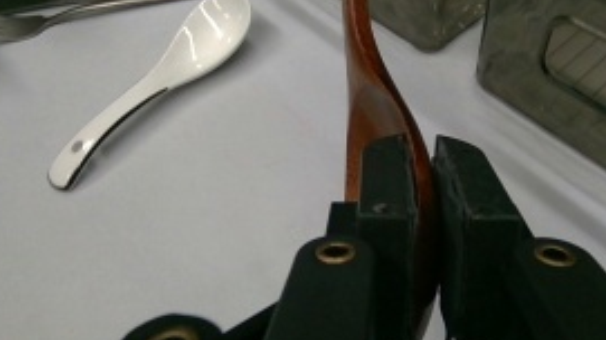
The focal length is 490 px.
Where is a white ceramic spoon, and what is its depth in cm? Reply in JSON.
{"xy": [209, 36], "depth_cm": 26.1}
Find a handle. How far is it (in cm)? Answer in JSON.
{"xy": [74, 155], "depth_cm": 22.5}
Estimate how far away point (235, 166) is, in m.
0.224
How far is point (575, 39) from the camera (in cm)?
25.3
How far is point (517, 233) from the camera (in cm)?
7.3
